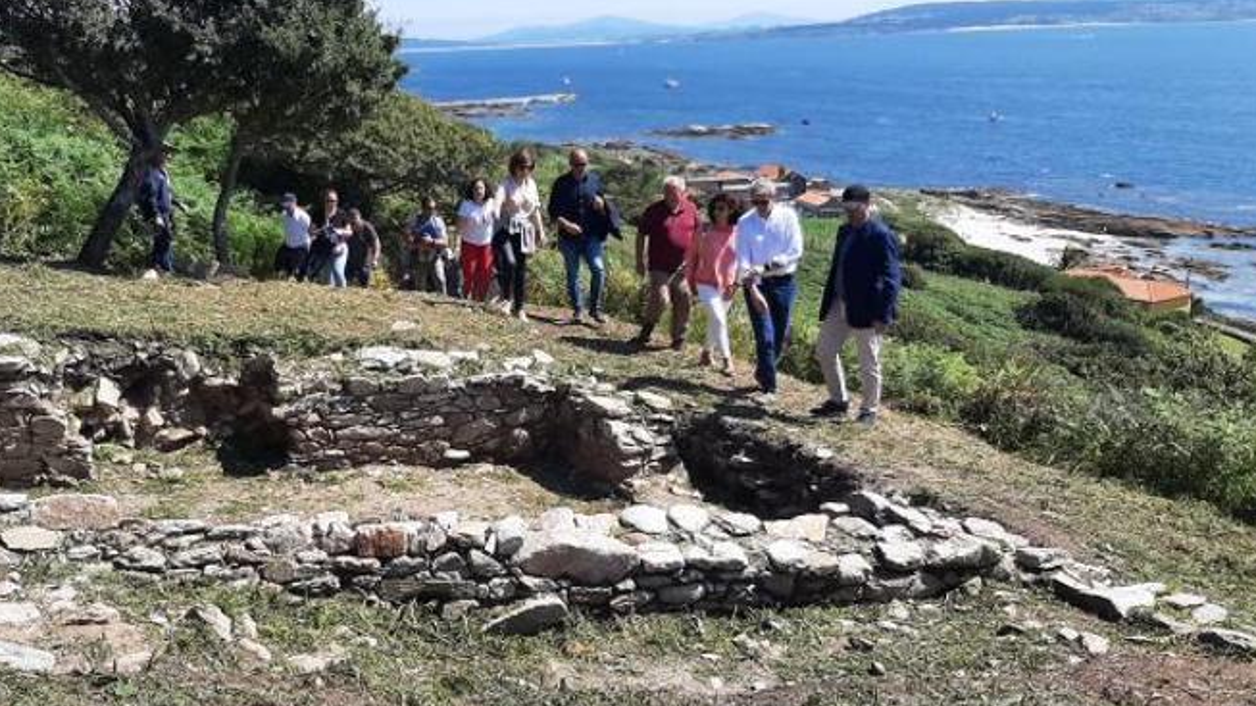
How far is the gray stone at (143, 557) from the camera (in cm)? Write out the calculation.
Endpoints: (114, 557), (167, 561)
Physical size: about 36.9 cm
Size in pixels = sqrt((167 - 114)^2 + (561 - 557)^2) = 53 px
Focal length: about 1130 px
Depth = focal length * physical size / size in pixels = 1130 * 36.9 / 53 = 786.7 cm
